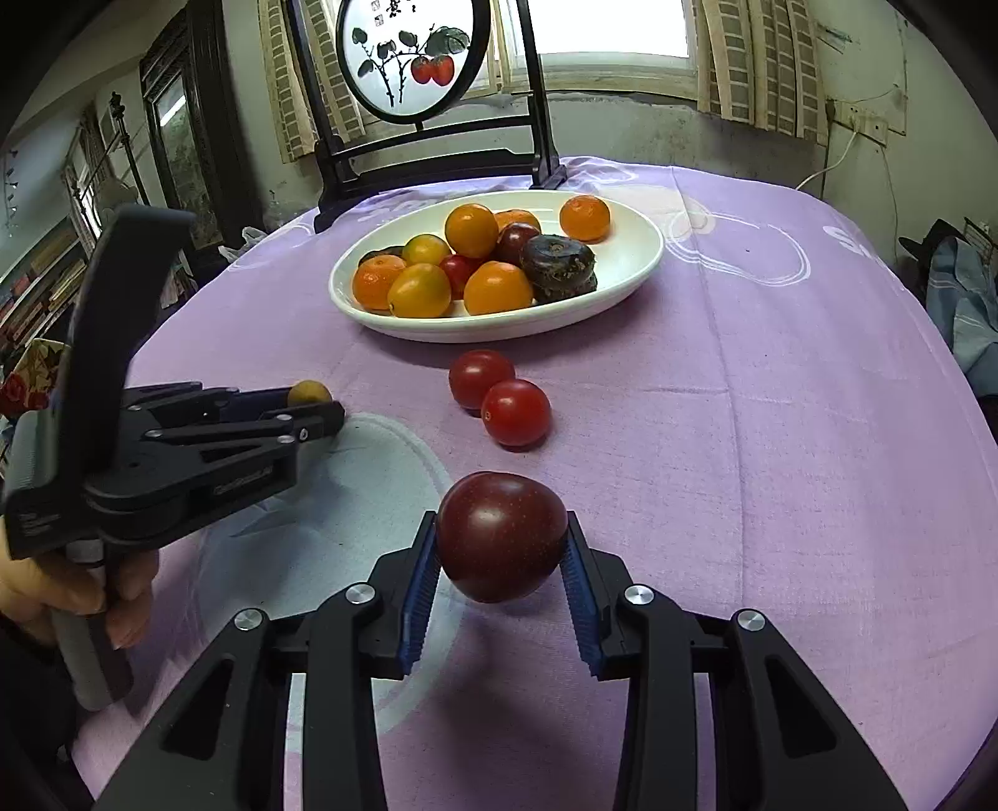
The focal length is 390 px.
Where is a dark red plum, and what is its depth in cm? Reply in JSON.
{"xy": [501, 544], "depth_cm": 9.3}
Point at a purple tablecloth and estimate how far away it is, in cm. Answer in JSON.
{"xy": [780, 437], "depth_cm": 15.3}
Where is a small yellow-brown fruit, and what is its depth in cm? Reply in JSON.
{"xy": [309, 393], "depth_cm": 19.6}
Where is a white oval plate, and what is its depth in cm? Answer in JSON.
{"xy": [630, 281], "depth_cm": 19.4}
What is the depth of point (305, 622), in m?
0.069
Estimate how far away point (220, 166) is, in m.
0.930
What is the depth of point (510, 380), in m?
0.170
